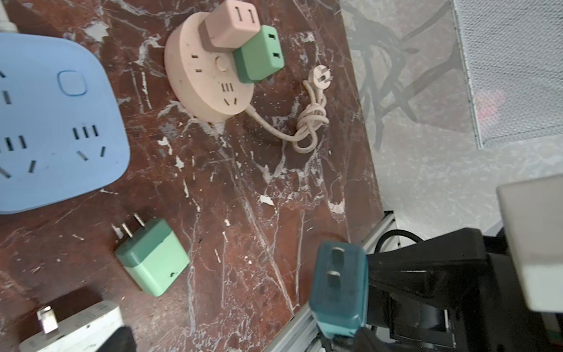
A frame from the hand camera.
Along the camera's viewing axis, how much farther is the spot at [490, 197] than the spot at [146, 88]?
~38.2 centimetres

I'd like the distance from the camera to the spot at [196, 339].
~25.6 centimetres

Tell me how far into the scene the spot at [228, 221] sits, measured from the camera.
~30.9 centimetres

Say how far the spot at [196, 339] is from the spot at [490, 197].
~63.8 centimetres

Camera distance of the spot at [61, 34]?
~20.0 centimetres

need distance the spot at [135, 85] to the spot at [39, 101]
~9.3 centimetres

